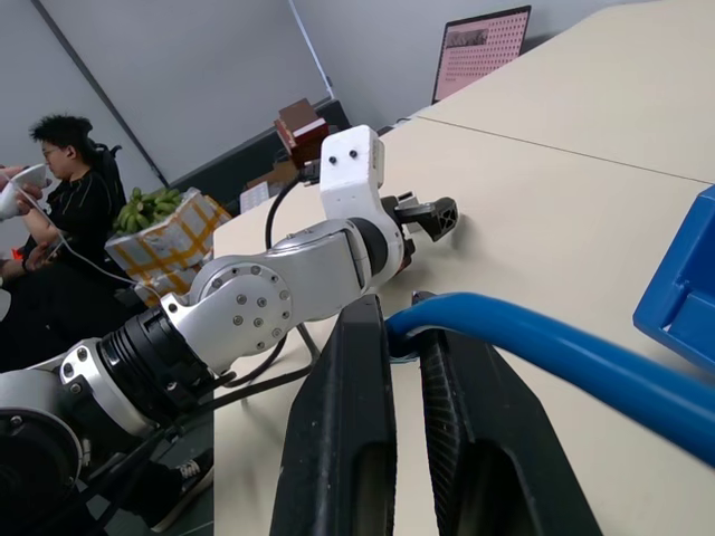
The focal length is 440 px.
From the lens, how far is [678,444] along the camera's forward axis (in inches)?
1.75

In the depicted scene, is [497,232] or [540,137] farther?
[540,137]

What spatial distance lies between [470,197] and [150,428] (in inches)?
12.86

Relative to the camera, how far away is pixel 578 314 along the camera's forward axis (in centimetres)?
25.4

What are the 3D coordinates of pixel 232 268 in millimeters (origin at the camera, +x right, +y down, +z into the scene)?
(-65, -2, 238)

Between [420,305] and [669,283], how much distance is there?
0.501 feet

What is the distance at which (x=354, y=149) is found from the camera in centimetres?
31.2

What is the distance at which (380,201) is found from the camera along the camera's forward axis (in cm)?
31.1

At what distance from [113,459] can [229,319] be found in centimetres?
10.6

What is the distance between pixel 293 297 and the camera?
256mm

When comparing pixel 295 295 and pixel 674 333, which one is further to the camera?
pixel 295 295

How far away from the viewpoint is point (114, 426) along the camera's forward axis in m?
0.233

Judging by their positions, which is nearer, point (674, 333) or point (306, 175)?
point (674, 333)

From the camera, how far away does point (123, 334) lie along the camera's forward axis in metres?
0.243

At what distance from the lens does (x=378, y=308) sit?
89 mm

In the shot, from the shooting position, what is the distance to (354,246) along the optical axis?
274 millimetres

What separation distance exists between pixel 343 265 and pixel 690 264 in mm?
169

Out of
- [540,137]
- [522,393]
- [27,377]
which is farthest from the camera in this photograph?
[540,137]

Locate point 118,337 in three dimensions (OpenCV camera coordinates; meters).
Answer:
(-0.130, 0.036, 0.241)

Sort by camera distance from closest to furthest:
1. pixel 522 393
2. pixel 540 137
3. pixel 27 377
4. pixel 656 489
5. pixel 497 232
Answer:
pixel 522 393, pixel 656 489, pixel 27 377, pixel 497 232, pixel 540 137

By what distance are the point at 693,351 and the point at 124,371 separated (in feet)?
0.861

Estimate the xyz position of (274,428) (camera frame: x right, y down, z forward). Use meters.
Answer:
(-0.051, 0.101, 0.284)

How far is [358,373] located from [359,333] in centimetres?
1.1
